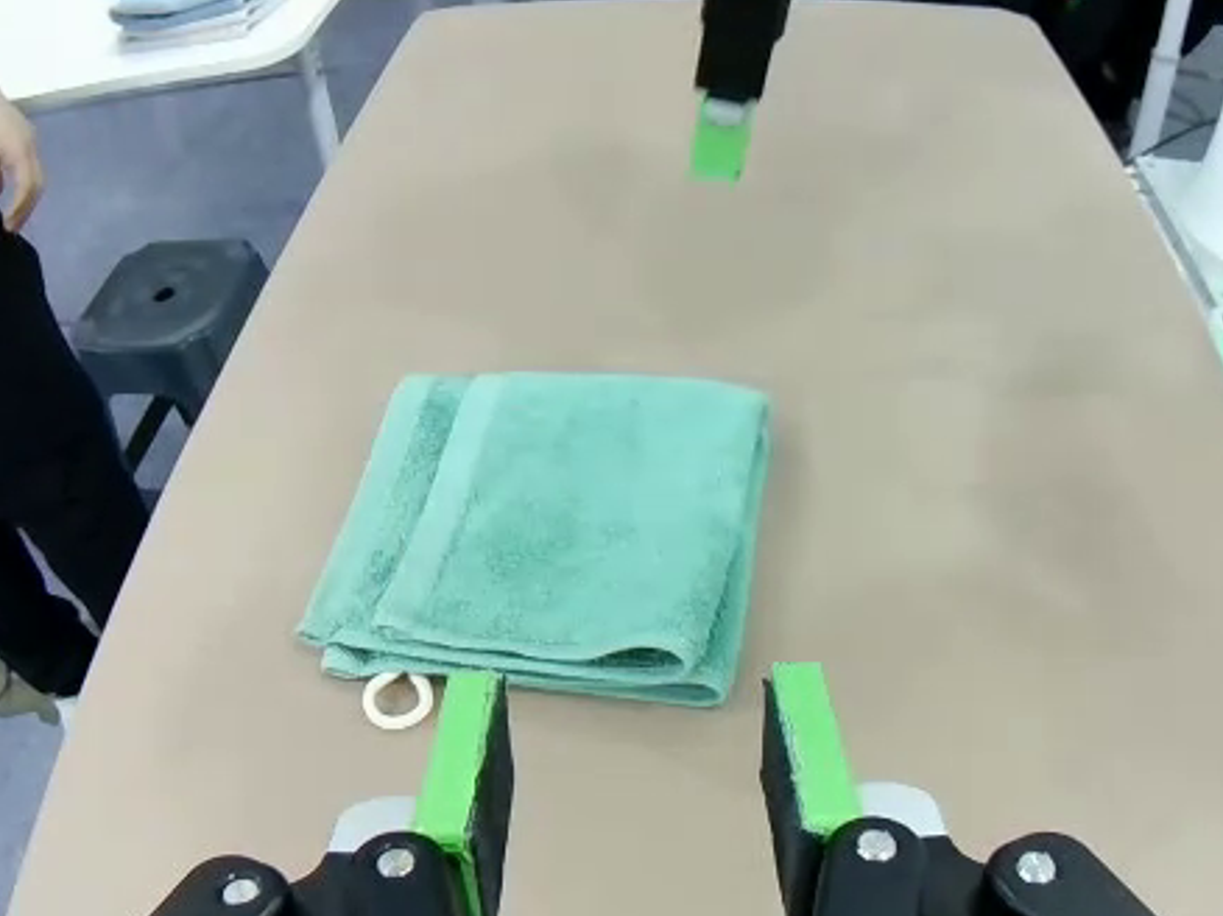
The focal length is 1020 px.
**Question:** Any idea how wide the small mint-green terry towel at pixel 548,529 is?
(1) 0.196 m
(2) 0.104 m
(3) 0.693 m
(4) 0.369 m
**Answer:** 1

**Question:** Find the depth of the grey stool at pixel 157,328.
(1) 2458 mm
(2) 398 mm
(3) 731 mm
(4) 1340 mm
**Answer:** 4

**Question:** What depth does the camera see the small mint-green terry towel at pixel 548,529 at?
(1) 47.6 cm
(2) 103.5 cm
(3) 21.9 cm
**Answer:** 1

